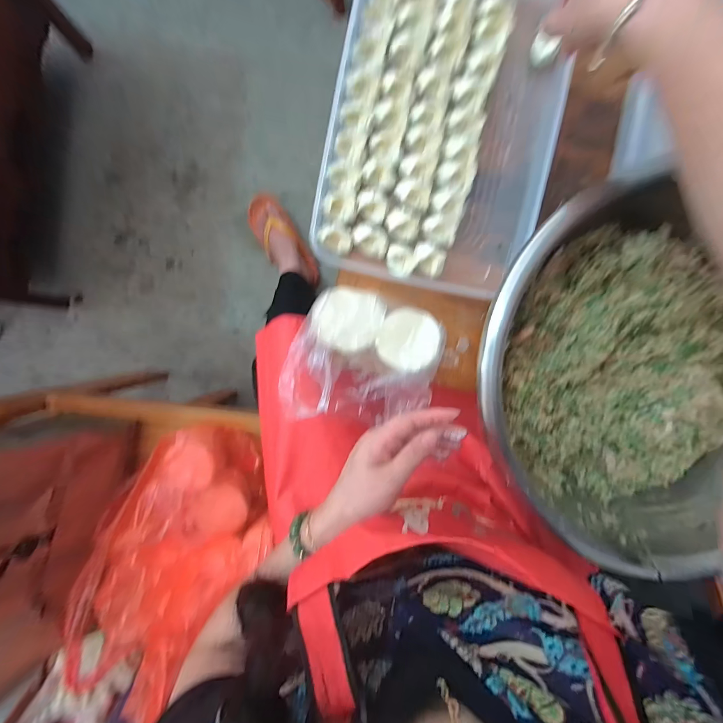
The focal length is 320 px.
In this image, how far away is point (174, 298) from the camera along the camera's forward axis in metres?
0.941

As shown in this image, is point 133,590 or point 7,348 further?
point 7,348

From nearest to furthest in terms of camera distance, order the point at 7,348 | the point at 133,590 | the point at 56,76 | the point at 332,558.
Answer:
the point at 332,558 → the point at 133,590 → the point at 56,76 → the point at 7,348

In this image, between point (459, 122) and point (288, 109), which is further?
point (288, 109)

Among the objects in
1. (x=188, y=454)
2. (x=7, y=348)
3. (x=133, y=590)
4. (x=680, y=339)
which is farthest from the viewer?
(x=7, y=348)

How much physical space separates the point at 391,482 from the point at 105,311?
94.8 centimetres

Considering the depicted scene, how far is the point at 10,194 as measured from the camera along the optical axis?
739 millimetres

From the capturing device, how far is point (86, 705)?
20.81 inches

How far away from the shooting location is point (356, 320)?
1.204 feet

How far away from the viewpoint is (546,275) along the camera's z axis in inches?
14.53

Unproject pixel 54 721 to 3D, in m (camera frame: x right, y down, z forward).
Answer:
(-0.485, 0.569, 0.510)

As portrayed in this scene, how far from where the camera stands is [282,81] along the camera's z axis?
89.3cm

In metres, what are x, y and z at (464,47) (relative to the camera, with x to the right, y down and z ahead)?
(0.118, -0.358, 0.368)

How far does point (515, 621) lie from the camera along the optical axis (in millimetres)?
199

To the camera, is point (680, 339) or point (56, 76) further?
point (56, 76)

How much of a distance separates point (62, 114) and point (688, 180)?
1195mm

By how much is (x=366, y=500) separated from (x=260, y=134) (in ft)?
3.362

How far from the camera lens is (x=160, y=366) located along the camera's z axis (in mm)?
931

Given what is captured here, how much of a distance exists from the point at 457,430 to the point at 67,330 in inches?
43.90

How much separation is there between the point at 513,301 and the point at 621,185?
0.563 ft

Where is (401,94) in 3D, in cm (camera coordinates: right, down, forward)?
(4.6, -30.7, 37.0)

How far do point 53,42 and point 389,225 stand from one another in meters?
1.004

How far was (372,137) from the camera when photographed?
379 millimetres
